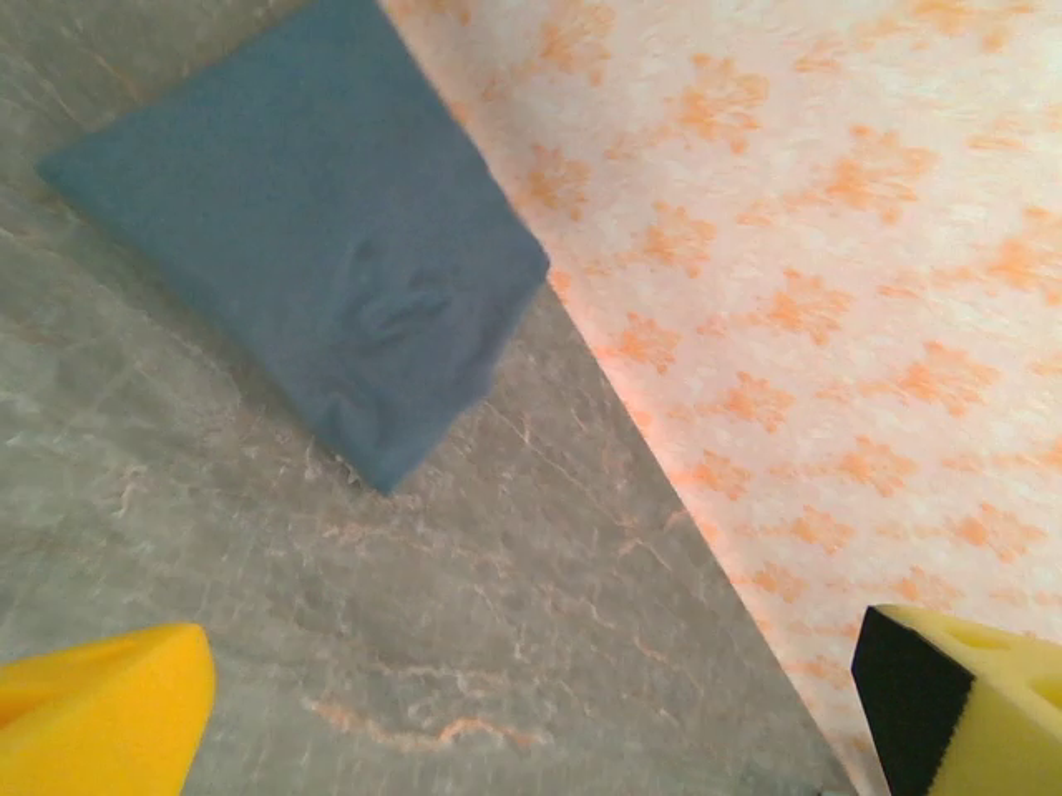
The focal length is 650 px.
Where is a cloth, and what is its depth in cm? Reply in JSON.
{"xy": [304, 189], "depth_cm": 30.7}
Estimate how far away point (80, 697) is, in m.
0.070
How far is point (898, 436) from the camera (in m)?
0.452
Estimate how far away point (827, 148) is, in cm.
35.6
